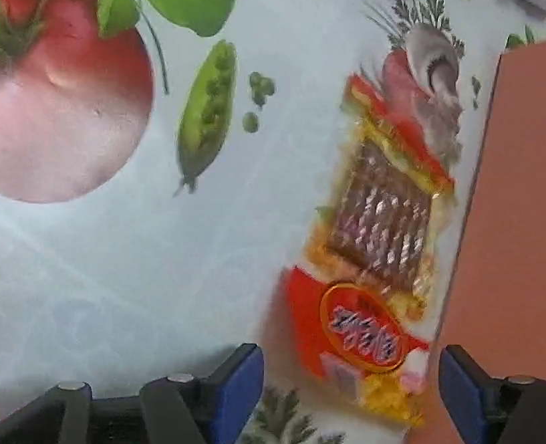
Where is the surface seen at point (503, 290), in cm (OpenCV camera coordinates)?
(11.2, 3.4, 22.5)

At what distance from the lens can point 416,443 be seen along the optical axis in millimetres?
213

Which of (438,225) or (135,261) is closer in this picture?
(135,261)

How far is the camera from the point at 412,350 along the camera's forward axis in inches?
8.86

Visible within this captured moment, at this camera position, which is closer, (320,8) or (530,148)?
(320,8)

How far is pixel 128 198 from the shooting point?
0.493 feet

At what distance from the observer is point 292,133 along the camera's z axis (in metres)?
0.196

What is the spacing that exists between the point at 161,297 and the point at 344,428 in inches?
3.88

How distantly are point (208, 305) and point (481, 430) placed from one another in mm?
98

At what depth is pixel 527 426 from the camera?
0.241 feet

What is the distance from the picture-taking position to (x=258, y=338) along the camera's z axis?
175 millimetres

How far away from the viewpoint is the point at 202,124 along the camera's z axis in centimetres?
16.9

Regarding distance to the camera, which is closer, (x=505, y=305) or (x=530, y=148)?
(x=505, y=305)

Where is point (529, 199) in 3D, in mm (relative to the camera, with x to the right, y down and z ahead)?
(137, -13, 244)

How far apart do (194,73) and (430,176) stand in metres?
0.141

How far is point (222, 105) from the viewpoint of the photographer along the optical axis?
0.175 metres

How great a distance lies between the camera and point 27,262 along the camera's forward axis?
12.8cm

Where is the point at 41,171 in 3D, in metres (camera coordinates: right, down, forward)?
(-0.067, -0.015, 0.133)

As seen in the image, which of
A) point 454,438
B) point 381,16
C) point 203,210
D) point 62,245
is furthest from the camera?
point 381,16

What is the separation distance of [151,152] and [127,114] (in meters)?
0.015

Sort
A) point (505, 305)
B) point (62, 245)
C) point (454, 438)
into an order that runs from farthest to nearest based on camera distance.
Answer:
1. point (505, 305)
2. point (454, 438)
3. point (62, 245)

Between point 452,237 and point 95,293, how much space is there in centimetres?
19.4

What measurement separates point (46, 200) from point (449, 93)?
0.237 m
